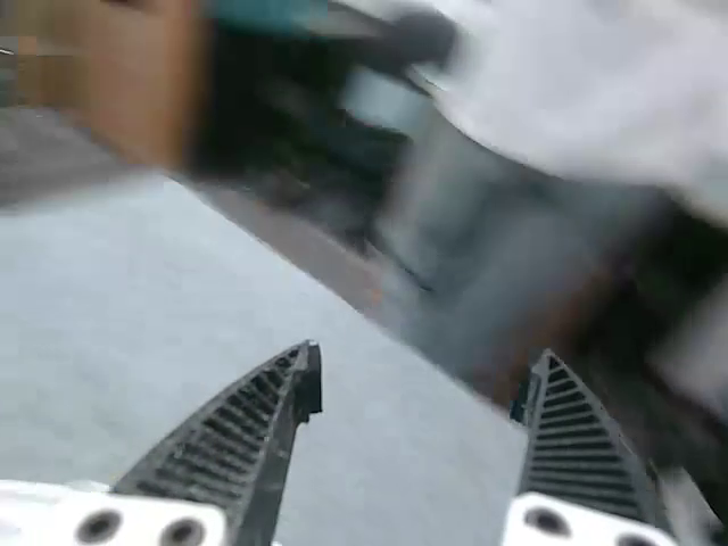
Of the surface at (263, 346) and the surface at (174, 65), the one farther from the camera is the surface at (174, 65).
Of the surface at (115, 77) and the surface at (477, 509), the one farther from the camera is the surface at (115, 77).
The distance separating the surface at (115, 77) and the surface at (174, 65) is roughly 11in.
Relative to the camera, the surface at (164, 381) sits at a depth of 19in.
